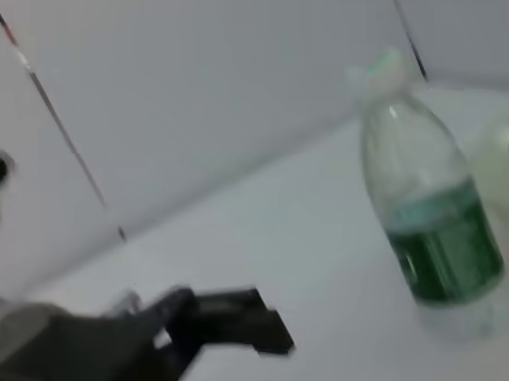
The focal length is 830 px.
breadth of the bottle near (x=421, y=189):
5.8 cm
